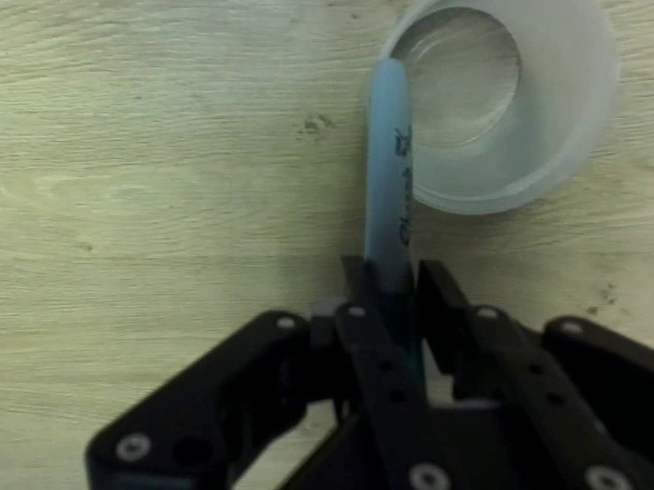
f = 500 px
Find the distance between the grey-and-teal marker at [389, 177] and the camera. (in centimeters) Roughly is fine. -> 18 cm
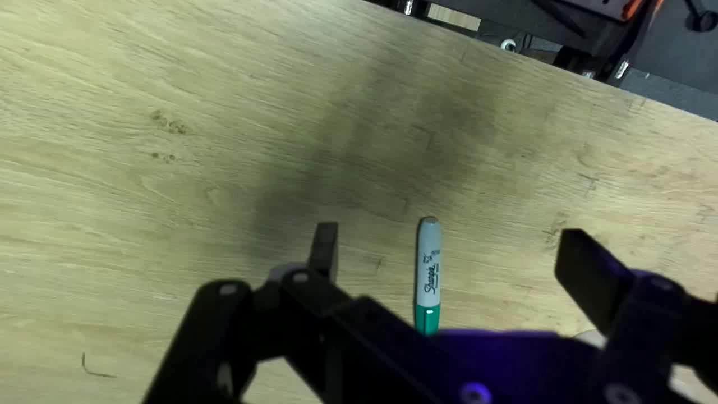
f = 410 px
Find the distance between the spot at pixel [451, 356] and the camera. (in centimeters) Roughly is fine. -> 8 cm
